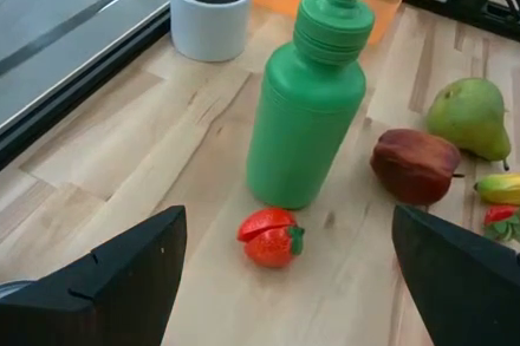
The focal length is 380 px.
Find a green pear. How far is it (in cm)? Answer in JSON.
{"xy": [469, 117], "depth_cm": 38.9}
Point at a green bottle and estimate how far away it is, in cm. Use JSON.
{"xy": [307, 102], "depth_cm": 24.8}
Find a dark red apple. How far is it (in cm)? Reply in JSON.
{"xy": [416, 167], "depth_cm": 33.5}
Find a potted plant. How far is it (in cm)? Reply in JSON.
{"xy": [210, 7], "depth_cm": 41.4}
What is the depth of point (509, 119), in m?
0.480
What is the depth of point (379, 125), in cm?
43.8
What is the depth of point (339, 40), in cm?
22.5
